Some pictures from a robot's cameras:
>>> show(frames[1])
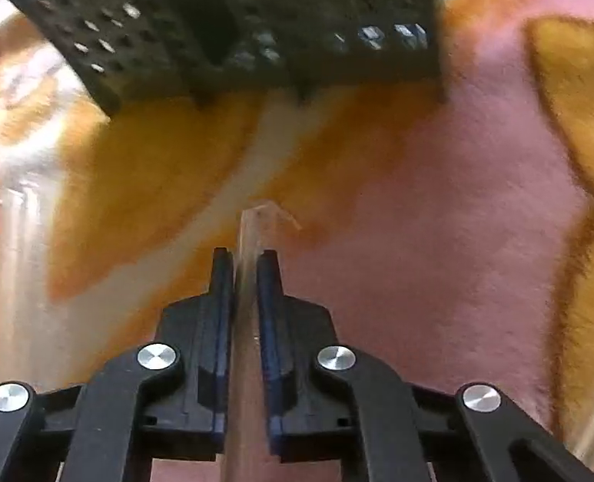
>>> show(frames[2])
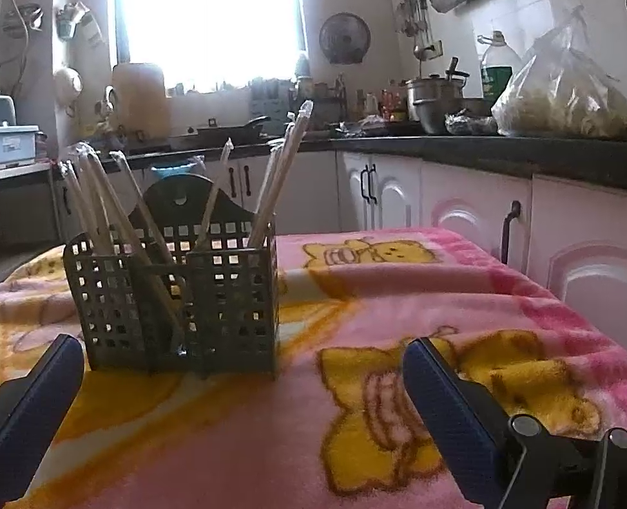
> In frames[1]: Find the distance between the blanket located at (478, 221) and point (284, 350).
About 3.4 in.
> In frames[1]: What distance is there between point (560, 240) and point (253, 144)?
About 4.8 in.
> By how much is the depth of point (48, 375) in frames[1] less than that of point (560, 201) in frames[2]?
10.5 in.
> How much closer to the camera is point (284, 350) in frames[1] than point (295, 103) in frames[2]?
76.4 in.
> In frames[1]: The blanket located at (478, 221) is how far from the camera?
About 5.7 in.
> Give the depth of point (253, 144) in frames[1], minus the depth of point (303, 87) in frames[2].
-71.4 in.
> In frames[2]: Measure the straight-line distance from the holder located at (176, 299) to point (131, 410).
About 3.8 in.
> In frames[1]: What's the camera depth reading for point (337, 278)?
About 6.0 in.
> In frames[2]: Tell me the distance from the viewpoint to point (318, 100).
About 79.3 in.
